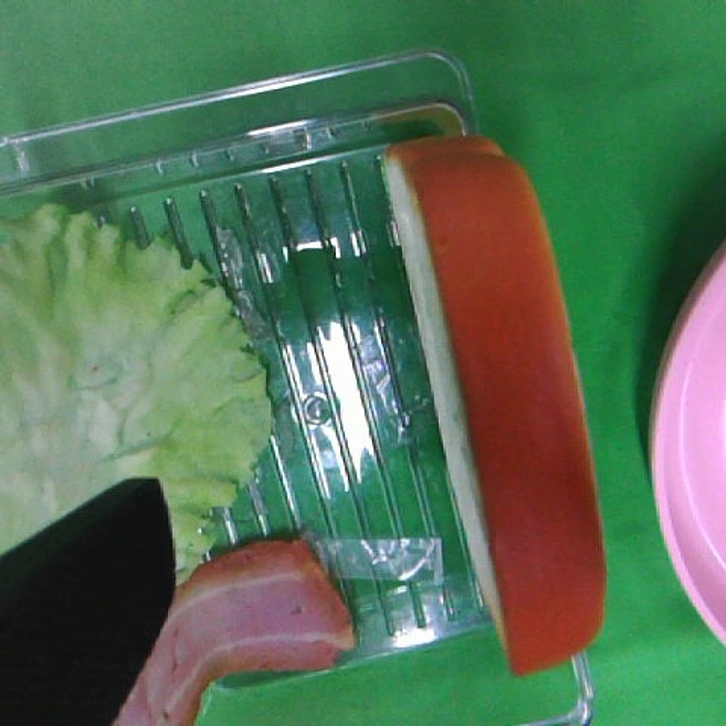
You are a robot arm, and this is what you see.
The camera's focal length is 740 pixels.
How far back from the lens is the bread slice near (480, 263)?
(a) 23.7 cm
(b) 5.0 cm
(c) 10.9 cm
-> c
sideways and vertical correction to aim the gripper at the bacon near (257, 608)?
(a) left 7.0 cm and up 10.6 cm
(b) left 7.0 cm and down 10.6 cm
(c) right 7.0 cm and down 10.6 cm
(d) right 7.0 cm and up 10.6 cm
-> b
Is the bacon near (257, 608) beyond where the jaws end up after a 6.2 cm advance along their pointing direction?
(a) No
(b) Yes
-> b
